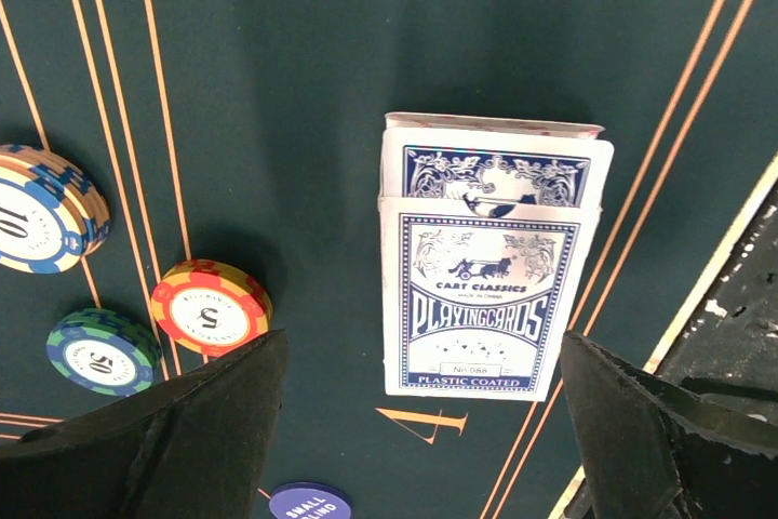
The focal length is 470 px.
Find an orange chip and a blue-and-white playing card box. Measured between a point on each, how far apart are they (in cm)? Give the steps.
Orange chip: at (210, 308), depth: about 16.0 cm
Blue-and-white playing card box: at (475, 297), depth: about 15.7 cm
Difference in the image plane: about 9.2 cm
Depth difference = 16.0 - 15.7 = 0.3 cm
Straight-line distance = sqrt(difference in the image plane^2 + depth difference^2) = sqrt(9.2^2 + 0.3^2) = 9.2 cm
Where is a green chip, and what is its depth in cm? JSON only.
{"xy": [101, 351], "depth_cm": 18.2}
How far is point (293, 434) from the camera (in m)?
0.235
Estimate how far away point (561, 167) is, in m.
0.130
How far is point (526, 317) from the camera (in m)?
0.161
